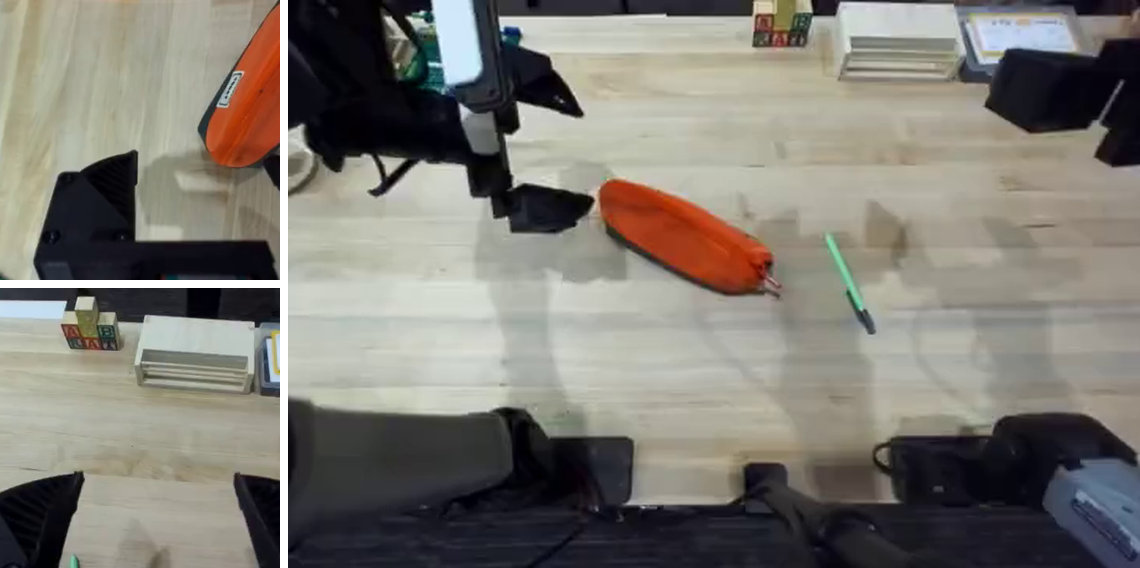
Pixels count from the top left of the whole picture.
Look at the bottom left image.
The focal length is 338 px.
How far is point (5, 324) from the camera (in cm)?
66.2
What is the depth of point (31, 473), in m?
0.508
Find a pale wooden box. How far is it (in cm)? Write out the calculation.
Position in the image: (198, 352)
Endpoints: (136, 350), (253, 358)
Size in the image = √((253 - 136)² + (358 - 350)²) = 117 px
True size ≈ 18.3 cm
Depth = focal length × true size / size in the image = 338 × 18.3 / 117 = 52.9 cm
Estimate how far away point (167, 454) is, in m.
0.512
